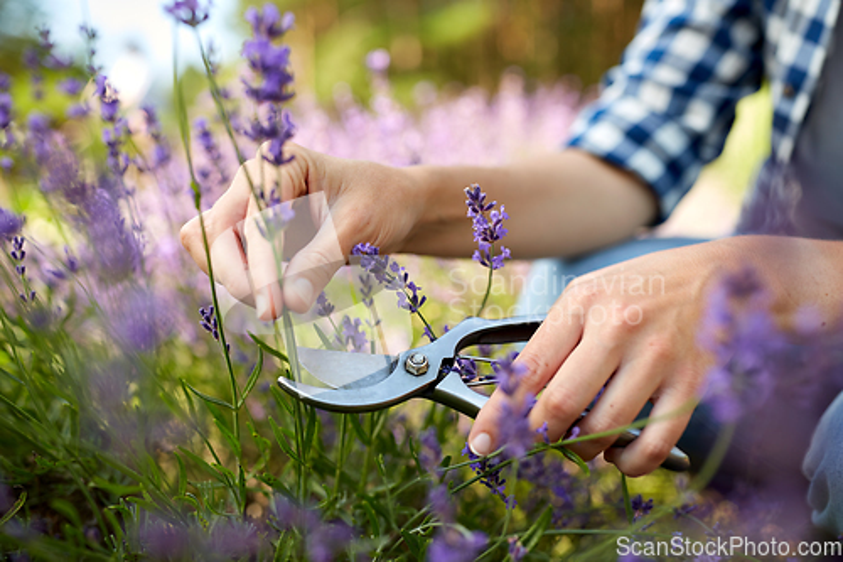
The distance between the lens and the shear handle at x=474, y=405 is 335 millimeters.
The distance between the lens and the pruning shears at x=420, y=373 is 346 millimeters.
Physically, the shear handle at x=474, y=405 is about 127 millimeters in length.
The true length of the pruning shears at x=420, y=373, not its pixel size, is 198 millimeters.
